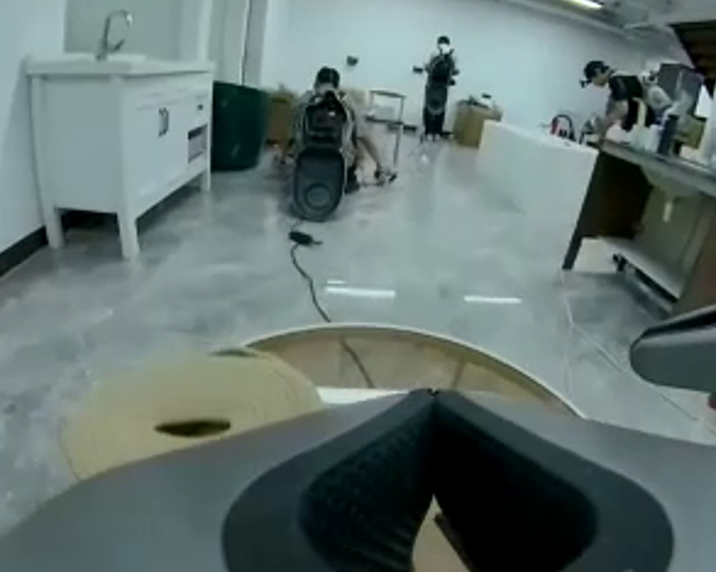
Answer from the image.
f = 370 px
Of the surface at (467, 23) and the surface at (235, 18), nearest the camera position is the surface at (235, 18).
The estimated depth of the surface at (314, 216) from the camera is 215 cm.
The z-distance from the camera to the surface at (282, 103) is 337 cm.
